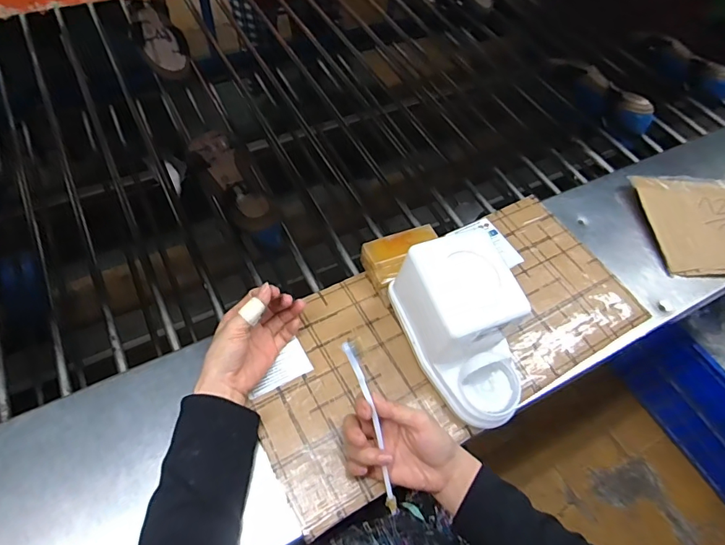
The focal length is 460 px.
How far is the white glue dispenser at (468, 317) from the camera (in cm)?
49.6
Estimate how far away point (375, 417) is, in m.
0.441
